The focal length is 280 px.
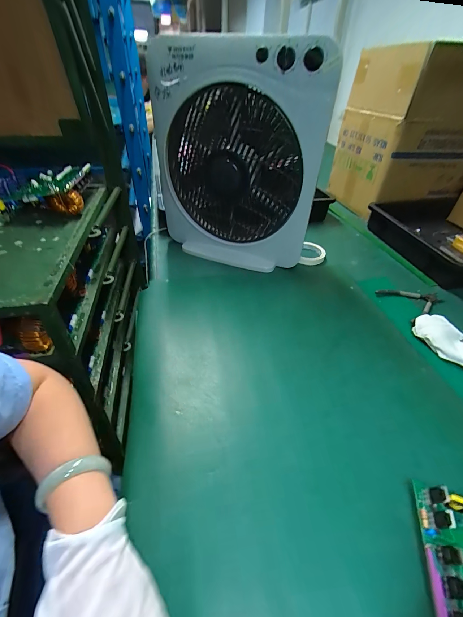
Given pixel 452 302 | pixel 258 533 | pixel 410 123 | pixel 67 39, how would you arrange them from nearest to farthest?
pixel 258 533, pixel 67 39, pixel 452 302, pixel 410 123

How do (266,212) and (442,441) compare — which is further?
(266,212)

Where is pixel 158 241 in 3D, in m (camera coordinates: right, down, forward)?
(-0.202, -0.185, 0.769)

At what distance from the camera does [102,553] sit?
24.8 centimetres

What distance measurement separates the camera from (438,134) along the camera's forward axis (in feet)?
2.569

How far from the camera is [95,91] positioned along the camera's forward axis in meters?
0.582

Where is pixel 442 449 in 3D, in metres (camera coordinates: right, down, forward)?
(0.292, 0.195, 0.382)

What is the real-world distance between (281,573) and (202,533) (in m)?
0.090

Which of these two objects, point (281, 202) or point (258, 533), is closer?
point (258, 533)

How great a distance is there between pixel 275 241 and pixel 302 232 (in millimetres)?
66

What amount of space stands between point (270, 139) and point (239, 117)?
0.078 metres

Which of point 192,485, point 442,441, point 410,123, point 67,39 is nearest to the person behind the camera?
point 192,485

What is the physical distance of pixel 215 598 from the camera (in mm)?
268

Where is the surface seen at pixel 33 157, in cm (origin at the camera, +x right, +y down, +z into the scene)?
(-50.8, -38.8, 71.1)

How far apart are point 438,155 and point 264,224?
23.97 inches

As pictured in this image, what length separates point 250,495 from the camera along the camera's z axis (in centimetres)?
33.2

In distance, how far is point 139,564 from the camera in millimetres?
271

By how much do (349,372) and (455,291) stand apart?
1.362ft

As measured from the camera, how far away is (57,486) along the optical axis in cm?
27.1

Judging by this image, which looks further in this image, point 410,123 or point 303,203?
point 410,123

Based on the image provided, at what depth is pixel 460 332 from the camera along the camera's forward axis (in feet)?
1.752

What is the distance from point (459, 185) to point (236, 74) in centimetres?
80.9

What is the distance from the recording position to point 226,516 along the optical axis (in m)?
0.316
